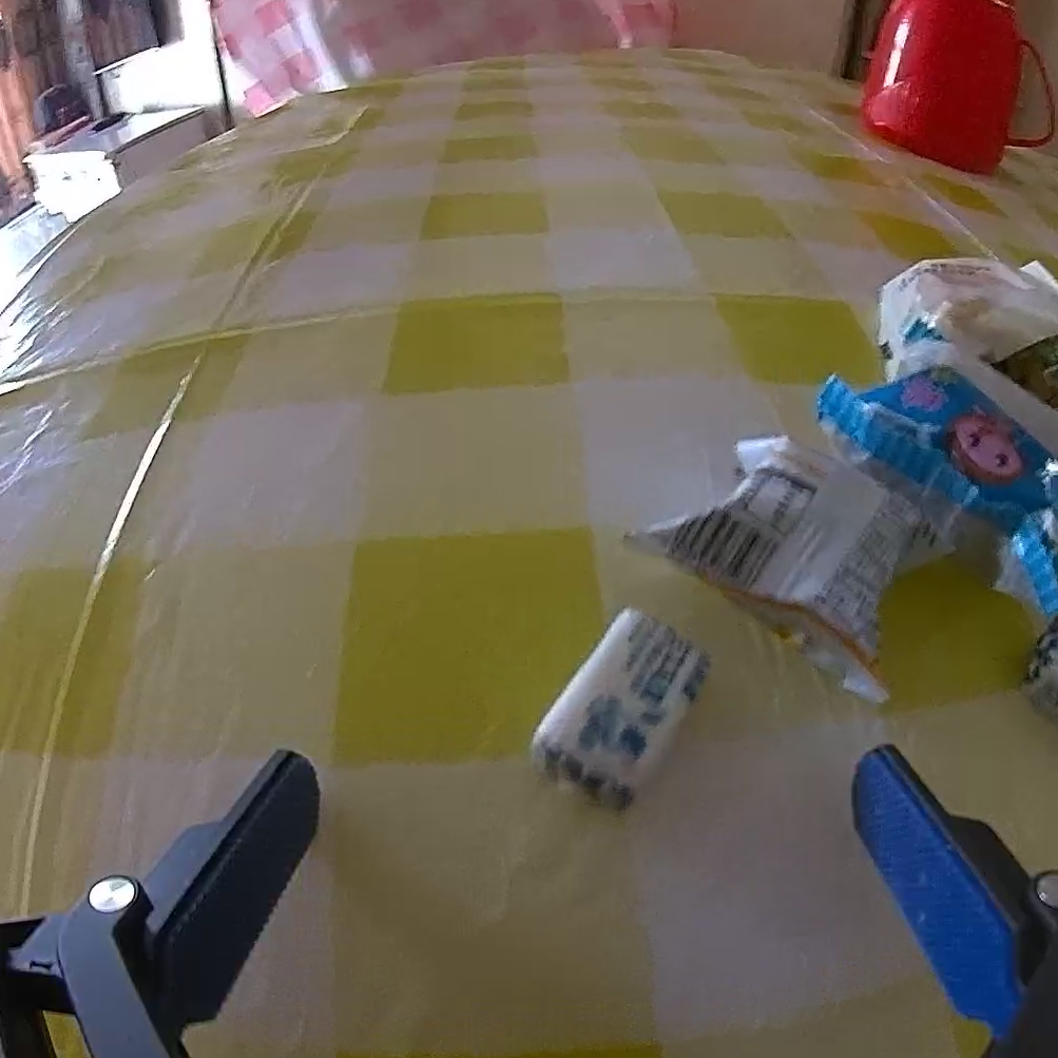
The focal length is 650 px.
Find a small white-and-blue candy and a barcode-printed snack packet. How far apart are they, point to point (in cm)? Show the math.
Small white-and-blue candy: pixel (622, 709), depth ≈ 11.1 cm
Barcode-printed snack packet: pixel (802, 556), depth ≈ 12.2 cm
Gap across the image ≈ 4.5 cm
Depth gap = 12.2 - 11.1 = 1.1 cm
Distance = √(gap across the image² + depth gap²) = √(4.5² + 1.1²) = 4.6 cm
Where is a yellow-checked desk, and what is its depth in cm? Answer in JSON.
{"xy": [190, 535], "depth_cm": 14.8}
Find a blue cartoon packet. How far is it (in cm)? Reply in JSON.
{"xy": [960, 450], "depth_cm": 13.0}
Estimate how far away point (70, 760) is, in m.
0.109
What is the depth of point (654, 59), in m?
0.572
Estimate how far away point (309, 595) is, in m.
0.139
